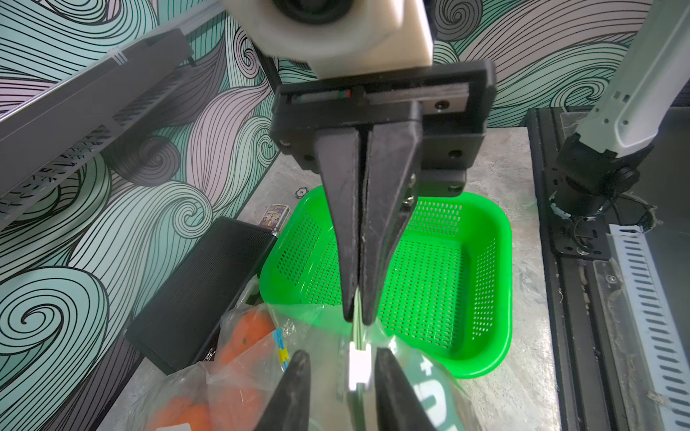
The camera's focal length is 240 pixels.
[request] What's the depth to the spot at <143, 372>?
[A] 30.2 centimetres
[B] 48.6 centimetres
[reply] [B] 48.6 centimetres
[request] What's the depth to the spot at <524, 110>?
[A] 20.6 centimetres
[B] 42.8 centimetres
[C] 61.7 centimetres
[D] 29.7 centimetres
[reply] [C] 61.7 centimetres
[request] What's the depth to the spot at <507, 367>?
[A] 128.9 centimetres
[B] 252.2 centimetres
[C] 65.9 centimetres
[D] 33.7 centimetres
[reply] [D] 33.7 centimetres
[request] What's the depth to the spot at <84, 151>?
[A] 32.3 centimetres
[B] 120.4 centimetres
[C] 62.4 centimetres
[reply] [A] 32.3 centimetres
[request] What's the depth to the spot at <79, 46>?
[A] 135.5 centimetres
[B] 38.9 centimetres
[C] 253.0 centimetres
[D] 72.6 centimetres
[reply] [B] 38.9 centimetres
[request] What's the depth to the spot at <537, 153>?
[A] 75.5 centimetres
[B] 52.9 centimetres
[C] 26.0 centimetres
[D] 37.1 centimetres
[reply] [B] 52.9 centimetres
